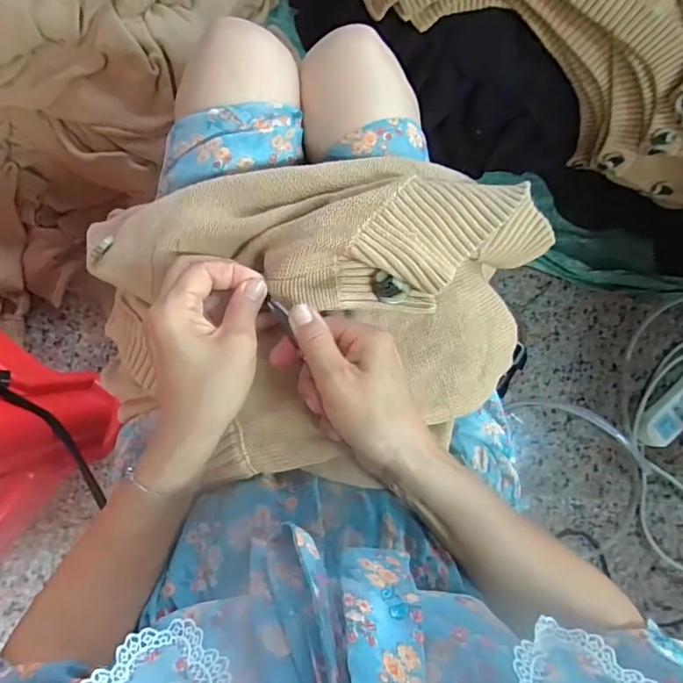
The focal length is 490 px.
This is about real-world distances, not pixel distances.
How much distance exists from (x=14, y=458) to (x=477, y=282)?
1.805 ft

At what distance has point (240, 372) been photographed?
12.19 inches

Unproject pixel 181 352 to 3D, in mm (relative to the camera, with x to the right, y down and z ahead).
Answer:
(-96, 7, 294)

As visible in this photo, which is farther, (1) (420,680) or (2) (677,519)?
(2) (677,519)

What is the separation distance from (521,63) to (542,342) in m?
0.41

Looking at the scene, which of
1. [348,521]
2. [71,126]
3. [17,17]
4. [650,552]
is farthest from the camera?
[650,552]

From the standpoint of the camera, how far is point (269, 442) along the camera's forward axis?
0.35 meters

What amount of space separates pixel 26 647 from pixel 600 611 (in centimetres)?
34.7

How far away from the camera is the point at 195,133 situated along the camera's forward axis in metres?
0.37

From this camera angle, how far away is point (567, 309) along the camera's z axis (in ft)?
2.68

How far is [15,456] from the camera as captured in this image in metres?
0.57

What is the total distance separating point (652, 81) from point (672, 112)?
0.04 metres

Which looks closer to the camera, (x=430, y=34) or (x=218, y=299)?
(x=218, y=299)

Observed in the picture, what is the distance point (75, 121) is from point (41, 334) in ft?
1.04

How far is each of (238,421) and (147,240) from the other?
148 mm

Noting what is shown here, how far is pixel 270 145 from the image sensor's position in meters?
0.38

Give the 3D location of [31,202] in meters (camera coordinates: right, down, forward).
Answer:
(-0.440, -0.197, 0.697)

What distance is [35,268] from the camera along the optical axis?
726 mm

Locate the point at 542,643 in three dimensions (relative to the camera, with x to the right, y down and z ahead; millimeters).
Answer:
(97, 145, 236)

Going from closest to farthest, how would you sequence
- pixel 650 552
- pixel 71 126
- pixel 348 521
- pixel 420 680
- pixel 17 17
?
pixel 420 680, pixel 348 521, pixel 17 17, pixel 71 126, pixel 650 552

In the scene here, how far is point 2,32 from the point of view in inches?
22.54

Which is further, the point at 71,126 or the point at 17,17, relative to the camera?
the point at 71,126

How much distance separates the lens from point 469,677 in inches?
8.59
